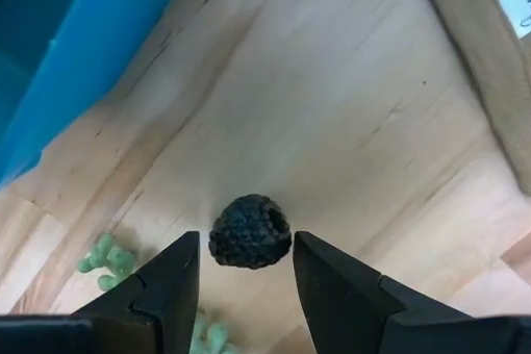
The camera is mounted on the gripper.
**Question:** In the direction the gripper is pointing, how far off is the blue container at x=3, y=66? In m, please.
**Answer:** 0.007 m

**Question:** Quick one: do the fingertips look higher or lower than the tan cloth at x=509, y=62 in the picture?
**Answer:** Lower

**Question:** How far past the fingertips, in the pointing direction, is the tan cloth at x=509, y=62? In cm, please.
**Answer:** 1.1 cm

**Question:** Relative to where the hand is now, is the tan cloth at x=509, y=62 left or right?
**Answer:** Right

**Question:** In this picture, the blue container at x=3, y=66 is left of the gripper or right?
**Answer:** Left

